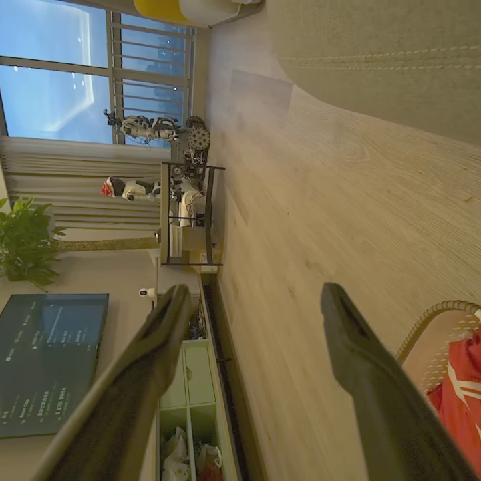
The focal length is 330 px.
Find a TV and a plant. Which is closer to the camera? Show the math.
TV: at (23, 389), depth ≈ 221.5 cm
Plant: at (17, 246), depth ≈ 325.2 cm
Compare the depths: 221.5 < 325.2
Closer to the camera: TV
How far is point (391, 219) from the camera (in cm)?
71.4
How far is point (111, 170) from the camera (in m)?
3.754
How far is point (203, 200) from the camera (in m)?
3.208
